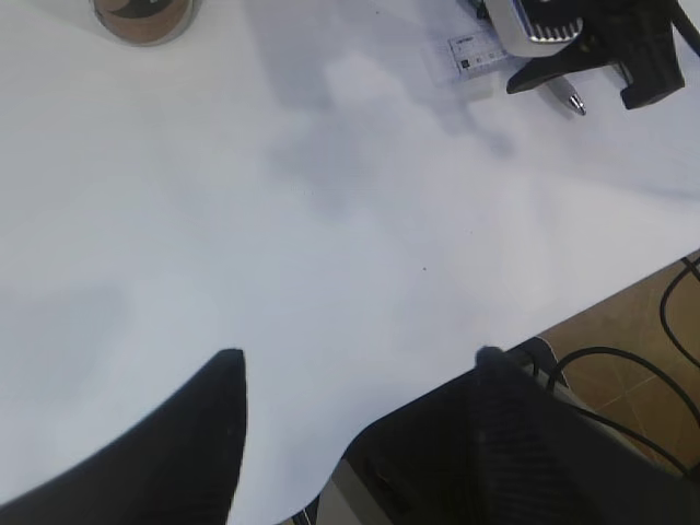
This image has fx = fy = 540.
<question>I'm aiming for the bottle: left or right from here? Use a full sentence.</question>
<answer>To line up with the bottle, the gripper must shift left.</answer>
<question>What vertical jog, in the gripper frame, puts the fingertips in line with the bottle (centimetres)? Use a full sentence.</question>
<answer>Aligning the fingers with the bottle, as seen in the wrist camera, takes a vertical move of 8.0 cm up.</answer>
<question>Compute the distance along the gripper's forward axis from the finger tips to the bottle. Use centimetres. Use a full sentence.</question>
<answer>The forward offset of the bottle from the gripper's fingertips along the gripper's axis is 21.8 cm.</answer>
